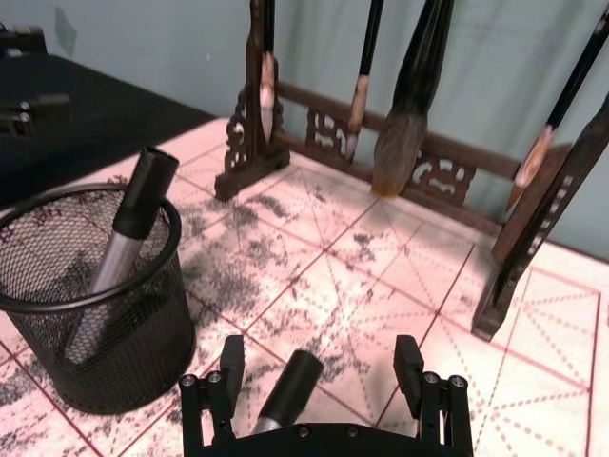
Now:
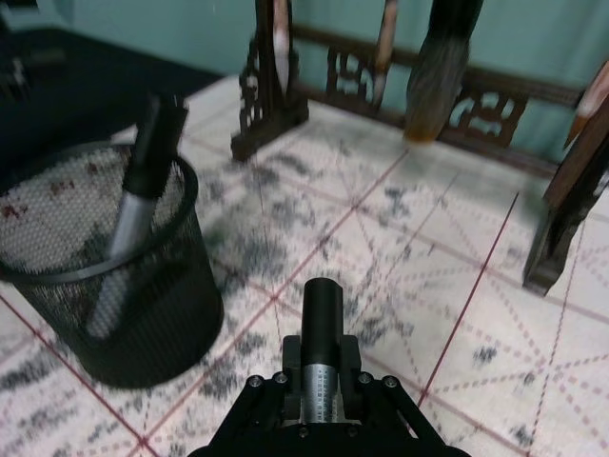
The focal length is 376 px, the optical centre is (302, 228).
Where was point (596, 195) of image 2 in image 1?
[530, 255]
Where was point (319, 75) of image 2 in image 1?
[300, 127]
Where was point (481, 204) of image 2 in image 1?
[439, 253]
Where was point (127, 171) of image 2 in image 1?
[118, 213]
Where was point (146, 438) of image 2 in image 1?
out of view
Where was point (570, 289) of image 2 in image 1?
[512, 337]
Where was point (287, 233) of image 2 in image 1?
[261, 271]
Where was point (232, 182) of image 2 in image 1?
[213, 219]
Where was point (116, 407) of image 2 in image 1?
[86, 431]
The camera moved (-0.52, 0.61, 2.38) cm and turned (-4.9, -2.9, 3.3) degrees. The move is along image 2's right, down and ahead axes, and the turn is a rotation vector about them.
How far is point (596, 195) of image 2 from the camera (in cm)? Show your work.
Same point in image 1: (530, 255)
Lens distortion: small
With the camera's turn undone = (530, 255) rotated by (4.9, 2.9, -3.3) degrees = (557, 209)
Shift in x = 557 − 596 = -39 px
Pixels from centre = 557 − 302 = 255 px
Depth = (focal length × move right − pixels from centre × move ahead) ÷ shift = (376 × (-0.52) − 255 × 2.38) ÷ (-39) = (-195.52 − 606.9) ÷ (-39) = -802.42 ÷ (-39) = 20.6 cm
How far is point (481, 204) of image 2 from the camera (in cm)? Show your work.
Same point in image 1: (439, 253)
Lens distortion: small
With the camera's turn undone = (439, 253) rotated by (4.9, 2.9, -3.3) degrees = (461, 212)
Shift in x = 461 − 481 = -20 px
Pixels from centre = 461 − 302 = 159 px
Depth = (focal length × move right − pixels from centre × move ahead) ÷ shift = (376 × (-0.52) − 159 × 2.38) ÷ (-20) = (-195.52 − 378.42) ÷ (-20) = -573.94 ÷ (-20) = 28.7 cm
